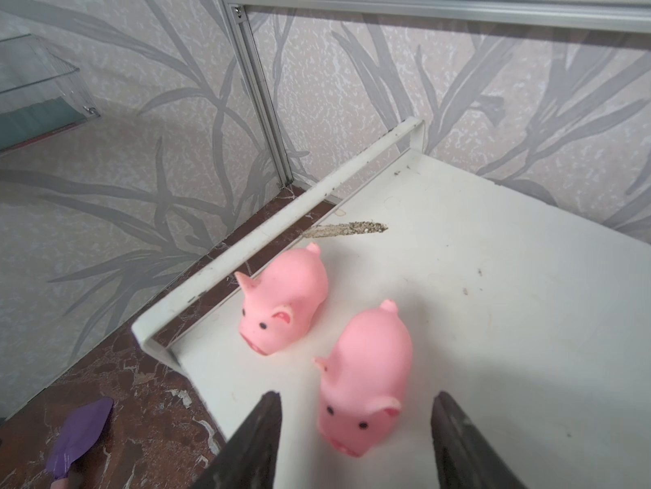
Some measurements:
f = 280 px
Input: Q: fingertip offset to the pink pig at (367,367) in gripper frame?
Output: Right by 0.6 cm, up by 1.3 cm, forward by 0.3 cm.
